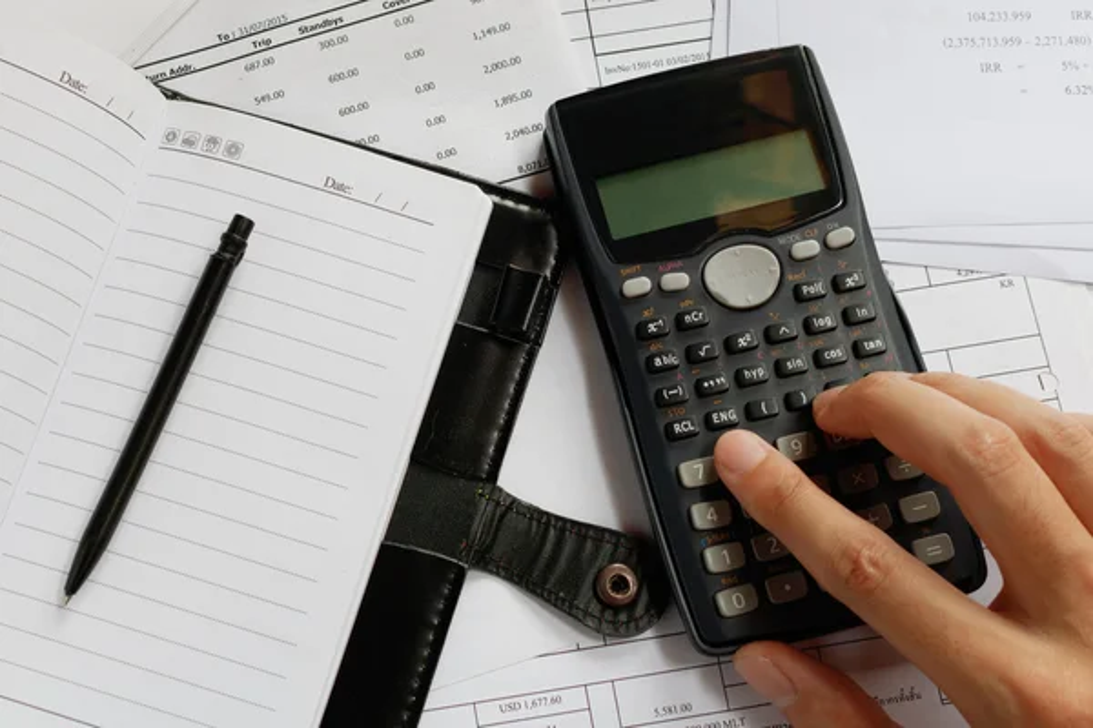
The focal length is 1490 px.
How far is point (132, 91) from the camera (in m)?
0.420
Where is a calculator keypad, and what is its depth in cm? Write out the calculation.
Location: (773, 401)
Edges: (729, 248), (817, 597)
Apparent size = √((817 − 729)² + (597 − 248)²) = 360 px
Real size ≈ 9.8 cm
Depth = focal length × real size / apparent size = 1490 × 9.8 / 360 = 40.6 cm
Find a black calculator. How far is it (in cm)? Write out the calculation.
Location: (744, 321)
Edges: (678, 70), (820, 632)
Apparent size = √((820 − 678)² + (632 − 70)²) = 580 px
Real size ≈ 16.1 cm
Depth = focal length × real size / apparent size = 1490 × 16.1 / 580 = 41.4 cm
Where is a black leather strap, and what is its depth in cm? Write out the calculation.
Location: (529, 550)
Edges: (401, 495), (667, 601)
Apparent size = √((667 − 401)² + (601 − 495)²) = 286 px
Real size ≈ 8.0 cm
Depth = focal length × real size / apparent size = 1490 × 8.0 / 286 = 41.7 cm
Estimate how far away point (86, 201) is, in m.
0.412
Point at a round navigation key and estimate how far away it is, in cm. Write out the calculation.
Location: (742, 277)
Edges: (702, 281), (780, 272)
Apparent size = √((780 − 702)² + (281 − 272)²) = 79 px
Real size ≈ 2.2 cm
Depth = focal length × real size / apparent size = 1490 × 2.2 / 79 = 41.5 cm
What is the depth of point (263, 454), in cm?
40.5
